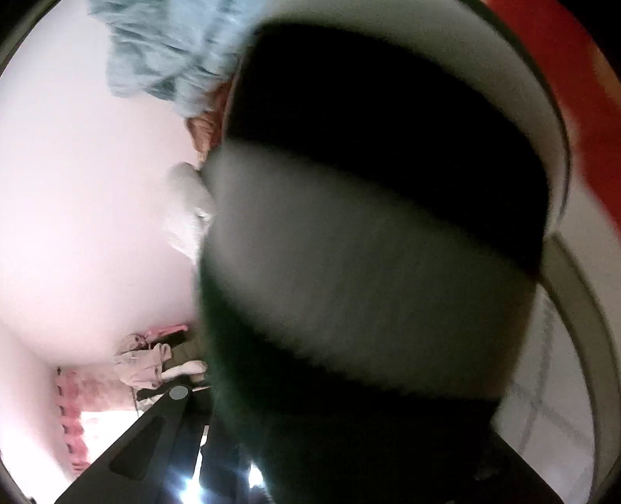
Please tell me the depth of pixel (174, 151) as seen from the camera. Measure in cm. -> 99.8 cm
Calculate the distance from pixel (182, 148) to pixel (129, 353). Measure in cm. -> 204.1 cm
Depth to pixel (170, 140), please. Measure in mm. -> 951 mm
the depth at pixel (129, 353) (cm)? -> 173.4 cm
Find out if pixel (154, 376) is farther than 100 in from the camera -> no
